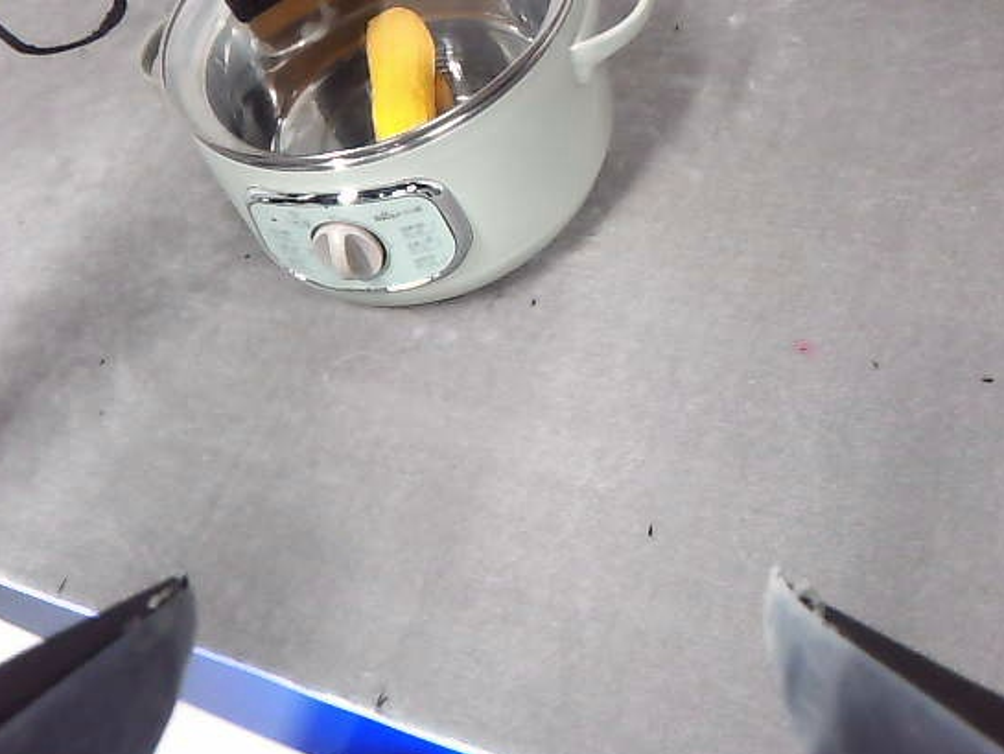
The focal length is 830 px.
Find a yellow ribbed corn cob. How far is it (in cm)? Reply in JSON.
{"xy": [398, 35], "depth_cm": 51.5}
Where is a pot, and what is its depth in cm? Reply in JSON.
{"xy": [419, 216], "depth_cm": 43.2}
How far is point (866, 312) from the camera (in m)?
0.45
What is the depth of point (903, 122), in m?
0.50
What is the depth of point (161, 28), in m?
0.50
